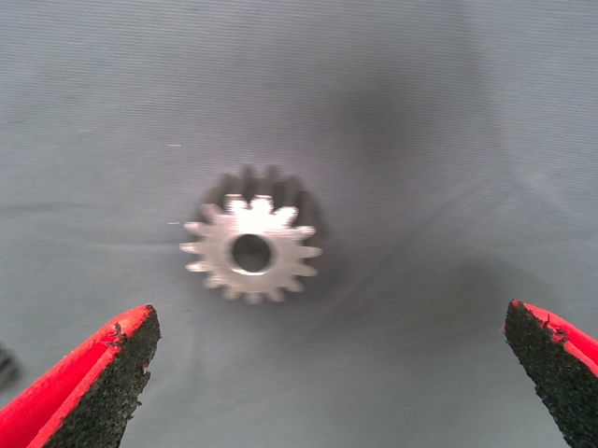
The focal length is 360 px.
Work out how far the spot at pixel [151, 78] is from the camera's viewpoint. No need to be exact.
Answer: 11 centimeters
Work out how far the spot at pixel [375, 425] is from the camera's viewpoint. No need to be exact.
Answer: 19 centimeters
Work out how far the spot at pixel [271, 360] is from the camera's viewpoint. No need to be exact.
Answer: 17 centimeters
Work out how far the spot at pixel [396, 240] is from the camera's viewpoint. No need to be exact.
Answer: 14 centimeters
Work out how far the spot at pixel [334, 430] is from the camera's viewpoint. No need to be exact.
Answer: 20 centimeters
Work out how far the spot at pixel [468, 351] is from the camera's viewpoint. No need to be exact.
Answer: 16 centimeters
